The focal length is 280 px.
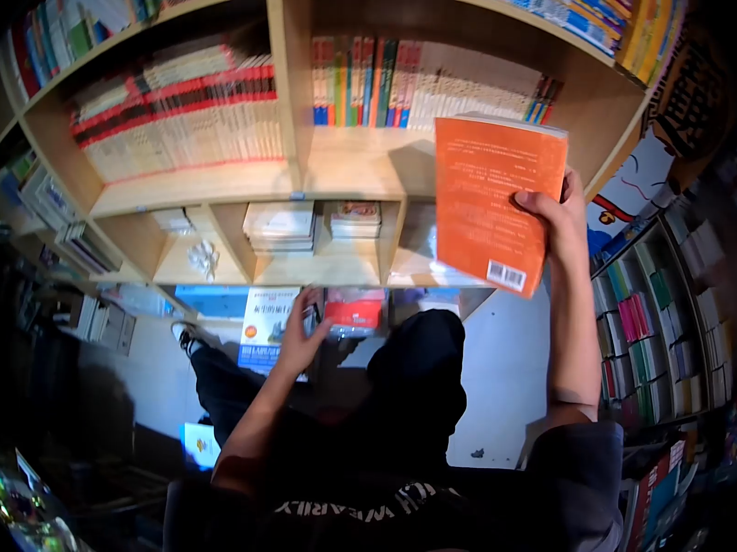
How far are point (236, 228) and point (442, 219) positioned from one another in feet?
1.766

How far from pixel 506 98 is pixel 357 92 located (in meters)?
0.351

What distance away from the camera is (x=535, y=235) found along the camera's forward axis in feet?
0.954

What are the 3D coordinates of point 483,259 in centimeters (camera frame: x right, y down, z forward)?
(15.6, -2.3, 36.3)

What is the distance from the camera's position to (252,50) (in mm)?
363

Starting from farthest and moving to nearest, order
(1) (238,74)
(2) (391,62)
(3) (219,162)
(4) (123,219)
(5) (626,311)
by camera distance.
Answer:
(5) (626,311)
(4) (123,219)
(3) (219,162)
(2) (391,62)
(1) (238,74)

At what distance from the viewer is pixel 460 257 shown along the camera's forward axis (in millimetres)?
390

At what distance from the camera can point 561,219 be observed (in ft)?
0.822

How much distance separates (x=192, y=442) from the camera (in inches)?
27.75

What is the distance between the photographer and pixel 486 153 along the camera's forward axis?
278 millimetres

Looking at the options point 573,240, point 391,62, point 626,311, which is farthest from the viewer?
point 626,311

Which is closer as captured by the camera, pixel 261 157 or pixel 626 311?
pixel 261 157

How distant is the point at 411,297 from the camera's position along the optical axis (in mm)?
1138

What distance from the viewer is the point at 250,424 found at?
15.25 inches

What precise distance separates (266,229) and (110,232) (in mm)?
568

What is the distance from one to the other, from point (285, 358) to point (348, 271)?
0.433m

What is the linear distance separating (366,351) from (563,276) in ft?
3.248

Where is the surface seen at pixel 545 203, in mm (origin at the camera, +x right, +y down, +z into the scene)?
(188, -77, 251)

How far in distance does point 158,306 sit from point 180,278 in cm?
38.9

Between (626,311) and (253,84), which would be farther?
(626,311)

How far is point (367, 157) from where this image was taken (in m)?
0.548

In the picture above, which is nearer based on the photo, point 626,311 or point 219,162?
point 219,162

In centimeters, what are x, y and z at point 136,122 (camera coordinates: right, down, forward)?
(-46.8, -31.7, 36.4)
